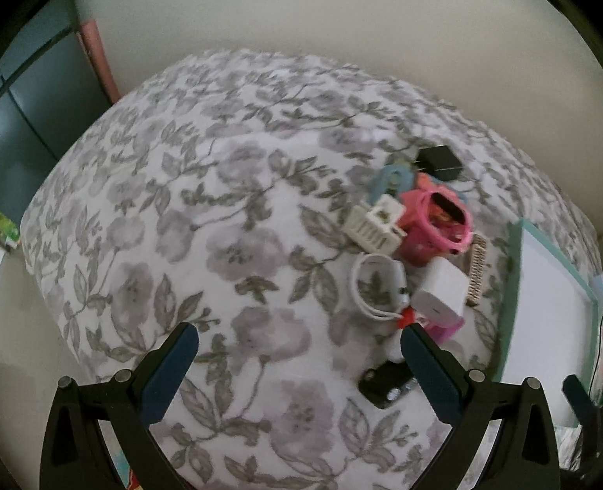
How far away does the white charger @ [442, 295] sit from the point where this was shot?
Maybe 157 millimeters.
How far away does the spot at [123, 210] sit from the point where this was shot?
Maybe 247 millimeters.
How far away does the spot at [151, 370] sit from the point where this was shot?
Maybe 63 millimeters.
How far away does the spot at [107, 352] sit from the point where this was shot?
Maybe 172 millimeters.
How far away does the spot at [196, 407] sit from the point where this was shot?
Maybe 159 millimeters.
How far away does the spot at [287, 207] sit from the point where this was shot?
Maybe 245 millimeters.
